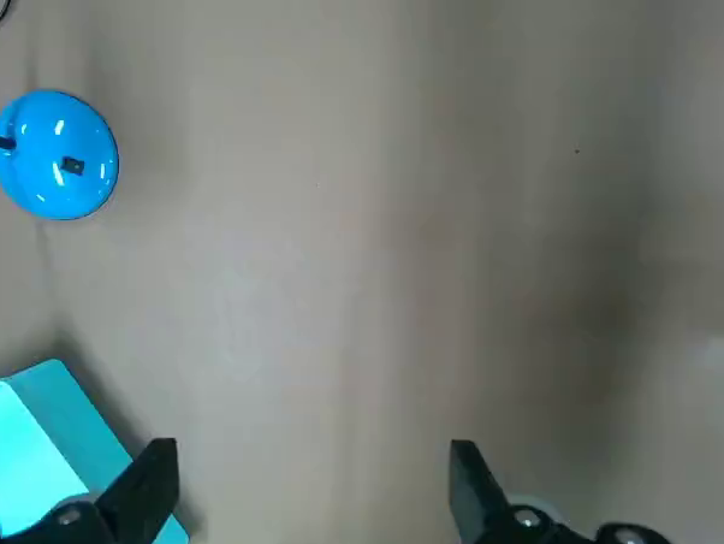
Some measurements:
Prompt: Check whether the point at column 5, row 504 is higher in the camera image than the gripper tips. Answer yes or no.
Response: No

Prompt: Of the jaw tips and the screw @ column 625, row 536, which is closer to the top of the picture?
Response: The jaw tips

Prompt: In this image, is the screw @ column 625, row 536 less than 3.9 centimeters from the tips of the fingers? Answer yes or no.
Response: No

